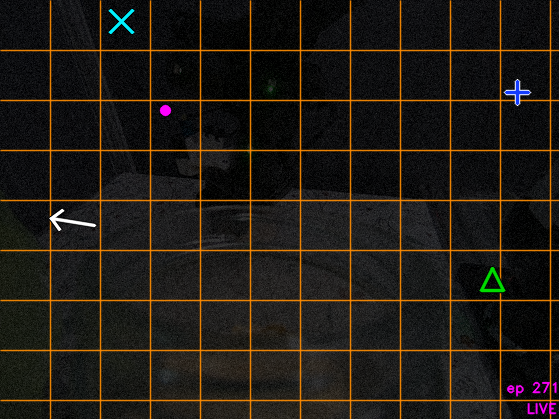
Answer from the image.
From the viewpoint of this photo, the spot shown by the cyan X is 20.7 inches away.
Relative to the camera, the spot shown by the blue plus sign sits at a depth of 19.2 inches.
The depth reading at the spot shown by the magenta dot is 23.5 inches.
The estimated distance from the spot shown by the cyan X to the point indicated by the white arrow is 16.2 inches.
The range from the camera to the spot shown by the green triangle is 15.7 inches.
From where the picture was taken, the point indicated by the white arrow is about 20.9 inches away.
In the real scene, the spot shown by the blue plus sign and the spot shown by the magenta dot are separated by 25.6 inches, point to point.
